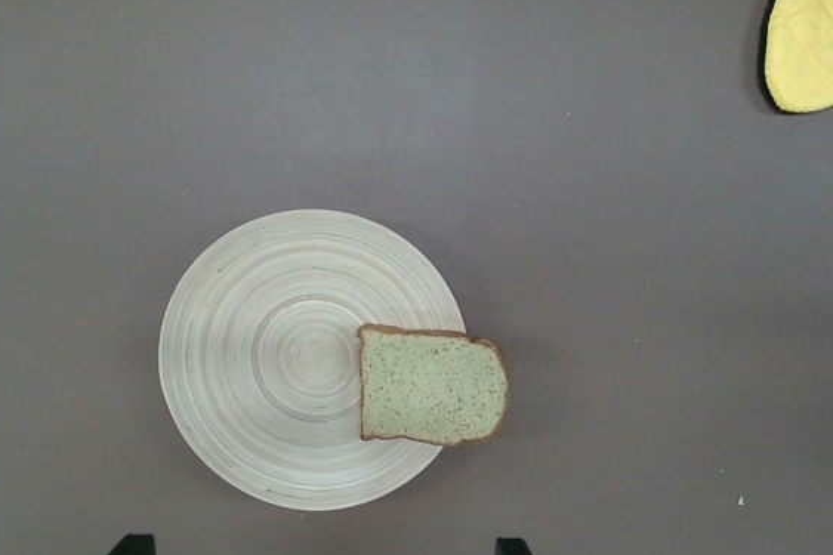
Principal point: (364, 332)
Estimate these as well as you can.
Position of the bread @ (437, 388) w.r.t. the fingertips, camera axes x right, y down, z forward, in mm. (79, -9, 373)
